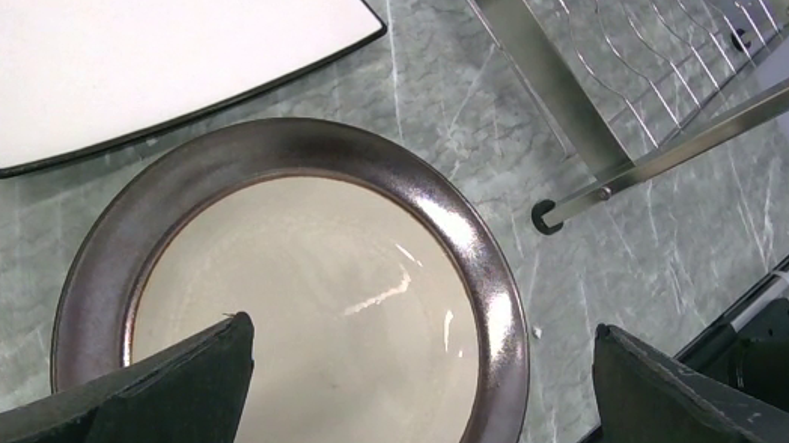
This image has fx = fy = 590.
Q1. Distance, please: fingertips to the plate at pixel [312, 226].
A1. 7 inches.

